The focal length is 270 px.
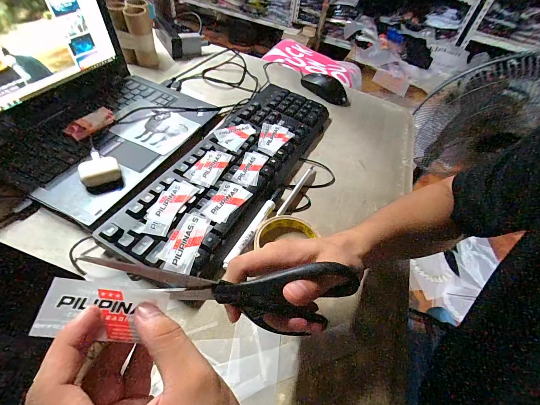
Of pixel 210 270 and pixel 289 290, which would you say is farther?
pixel 210 270

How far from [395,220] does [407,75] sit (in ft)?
6.644

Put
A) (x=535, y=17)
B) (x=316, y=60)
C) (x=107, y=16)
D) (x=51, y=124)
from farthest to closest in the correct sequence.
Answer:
(x=535, y=17) > (x=316, y=60) > (x=107, y=16) > (x=51, y=124)

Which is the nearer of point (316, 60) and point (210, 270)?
point (210, 270)

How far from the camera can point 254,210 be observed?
37.5cm

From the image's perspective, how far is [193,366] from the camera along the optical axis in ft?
0.480

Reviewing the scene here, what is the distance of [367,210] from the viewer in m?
0.434

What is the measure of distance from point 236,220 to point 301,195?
122mm

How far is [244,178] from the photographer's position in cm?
39.7

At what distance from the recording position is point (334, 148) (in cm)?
51.7

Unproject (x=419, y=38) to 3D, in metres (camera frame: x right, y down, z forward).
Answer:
(1.115, -1.216, 2.040)

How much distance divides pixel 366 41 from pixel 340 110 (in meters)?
1.816

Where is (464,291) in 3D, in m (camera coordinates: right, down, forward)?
(0.863, 0.395, 1.216)

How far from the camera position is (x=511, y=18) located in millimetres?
1848

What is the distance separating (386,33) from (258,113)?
206.9 cm

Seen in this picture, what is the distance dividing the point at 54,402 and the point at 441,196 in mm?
405

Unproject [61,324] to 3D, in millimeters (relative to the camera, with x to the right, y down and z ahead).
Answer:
(-116, 68, 153)

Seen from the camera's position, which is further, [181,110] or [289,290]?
[181,110]

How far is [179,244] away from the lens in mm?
318

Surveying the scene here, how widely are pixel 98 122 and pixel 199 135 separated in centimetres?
16.3

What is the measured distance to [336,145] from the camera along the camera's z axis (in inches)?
20.60

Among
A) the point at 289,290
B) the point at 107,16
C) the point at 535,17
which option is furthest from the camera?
the point at 535,17

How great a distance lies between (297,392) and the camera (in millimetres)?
263
